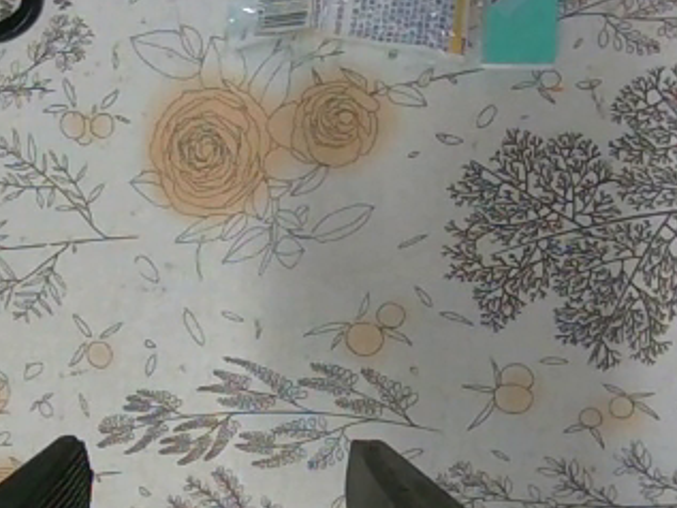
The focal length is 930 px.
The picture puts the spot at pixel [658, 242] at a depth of 28 cm.
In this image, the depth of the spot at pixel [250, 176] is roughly 30 cm.
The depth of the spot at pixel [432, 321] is 29 cm.
